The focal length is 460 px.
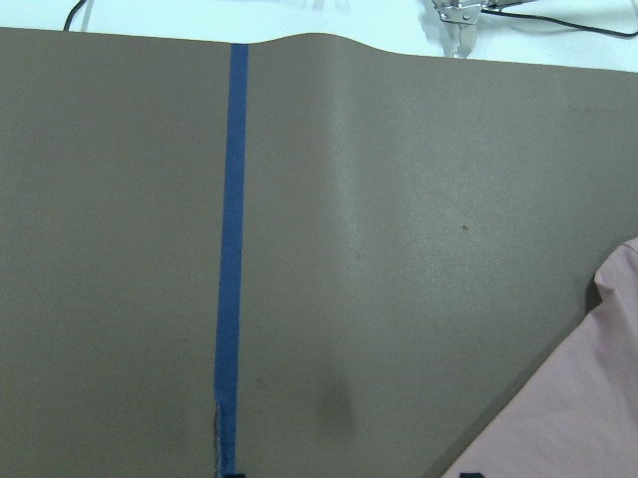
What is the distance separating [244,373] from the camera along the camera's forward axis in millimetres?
204

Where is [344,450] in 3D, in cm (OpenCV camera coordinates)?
(1.1, 8.9, 19.7)

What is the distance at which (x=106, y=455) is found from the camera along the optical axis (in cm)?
18.5

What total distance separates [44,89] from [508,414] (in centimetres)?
28.5

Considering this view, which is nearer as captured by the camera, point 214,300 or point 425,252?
point 214,300

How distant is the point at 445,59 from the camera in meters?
0.29

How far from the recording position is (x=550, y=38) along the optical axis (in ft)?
1.52

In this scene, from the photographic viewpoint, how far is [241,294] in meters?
0.22

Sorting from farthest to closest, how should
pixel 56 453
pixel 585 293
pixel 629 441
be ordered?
1. pixel 585 293
2. pixel 629 441
3. pixel 56 453

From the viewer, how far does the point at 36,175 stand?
0.23 metres

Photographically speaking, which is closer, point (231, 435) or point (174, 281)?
point (231, 435)

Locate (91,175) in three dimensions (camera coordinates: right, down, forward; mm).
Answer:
(-114, -33, 231)

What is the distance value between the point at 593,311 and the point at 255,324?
170 mm

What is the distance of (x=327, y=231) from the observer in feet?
0.77

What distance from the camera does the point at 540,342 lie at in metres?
0.23

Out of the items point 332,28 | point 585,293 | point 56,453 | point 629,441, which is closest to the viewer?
point 56,453

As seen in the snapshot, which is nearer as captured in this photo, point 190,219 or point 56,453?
point 56,453

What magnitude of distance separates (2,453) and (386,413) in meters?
0.16

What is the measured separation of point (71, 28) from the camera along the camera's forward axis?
15.39 inches

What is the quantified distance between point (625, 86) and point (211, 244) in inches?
11.12

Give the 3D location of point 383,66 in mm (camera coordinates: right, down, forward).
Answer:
(39, -107, 281)

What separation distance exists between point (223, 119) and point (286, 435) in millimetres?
164

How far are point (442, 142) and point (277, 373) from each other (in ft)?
0.52
